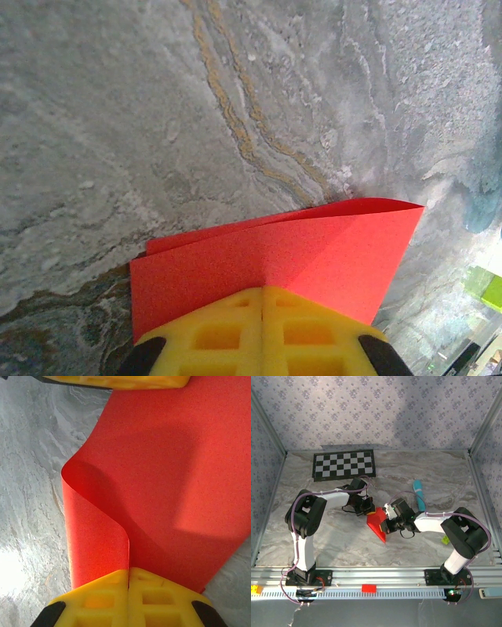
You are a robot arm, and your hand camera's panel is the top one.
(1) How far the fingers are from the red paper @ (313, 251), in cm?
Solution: 2.3
